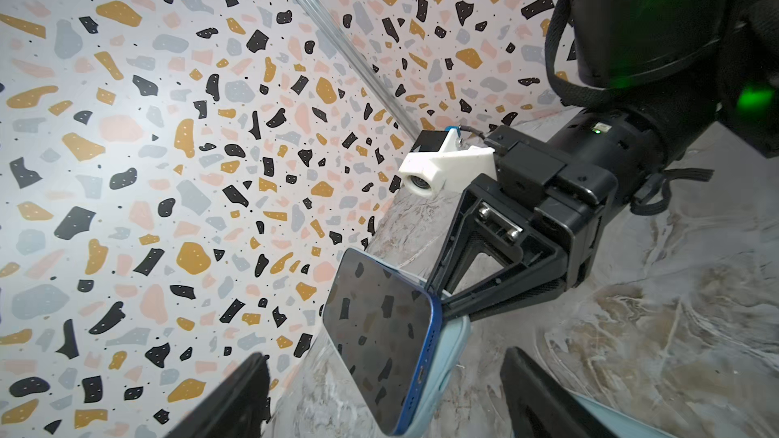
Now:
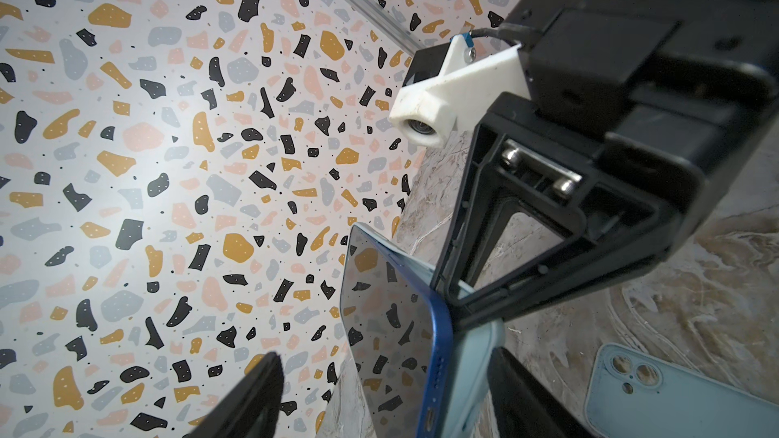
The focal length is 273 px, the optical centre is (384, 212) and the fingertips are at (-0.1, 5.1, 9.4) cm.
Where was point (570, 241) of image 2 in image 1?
[513, 265]
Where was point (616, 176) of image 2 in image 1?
[538, 230]
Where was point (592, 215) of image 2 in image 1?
[526, 252]
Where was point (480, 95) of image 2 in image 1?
[465, 171]
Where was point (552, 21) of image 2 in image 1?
[513, 145]
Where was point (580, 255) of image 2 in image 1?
[518, 273]
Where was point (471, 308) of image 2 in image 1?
[451, 305]
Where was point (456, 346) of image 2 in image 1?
[441, 329]
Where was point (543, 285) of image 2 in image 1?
[497, 292]
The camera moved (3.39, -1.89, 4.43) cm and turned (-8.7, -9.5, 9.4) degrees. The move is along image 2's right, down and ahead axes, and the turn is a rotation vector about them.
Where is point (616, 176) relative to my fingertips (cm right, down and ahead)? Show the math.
Same point in image 1: (538, 230)
Lens distortion: small, but non-square pixels can throw off triangulation
Estimated depth: about 7.4 cm
Right of the camera = (x - centre x) * depth / focal length = (616 - 384) * 7.4 / 273 = 6.3 cm
Down from the camera = (y - centre y) * depth / focal length = (176 - 212) * 7.4 / 273 = -1.0 cm
From the fingertips = (right, down, depth) - fingertips = (6.3, -1.0, 7.4) - (-0.1, 5.1, 9.4) = (6.4, -6.1, -2.0) cm
Between the fingers? no
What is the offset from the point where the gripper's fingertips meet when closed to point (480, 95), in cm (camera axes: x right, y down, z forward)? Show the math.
Same point in image 1: (465, 171)
Lens distortion: small
Without the rotation = (465, 171) rotated by (8.7, 9.5, -9.4) degrees = (509, 105)
Parallax in x = 509 - 480 = 29 px
Pixels from centre = 509 - 384 = 125 px
Depth = (focal length * move right - pixels from centre * move ahead) / parallax = (273 * 3.39 - 125 * 4.43) / 29 = (925.47 - 553.75) / 29 = 371.72 / 29 = 12.8 cm
Right of the camera: about 4.5 cm
Down from the camera: about -5.1 cm
From the fingertips = (right, down, depth) - fingertips = (4.5, -5.1, 12.8) - (-0.1, 5.1, 9.4) = (4.6, -10.2, 3.4) cm
Between the fingers? no
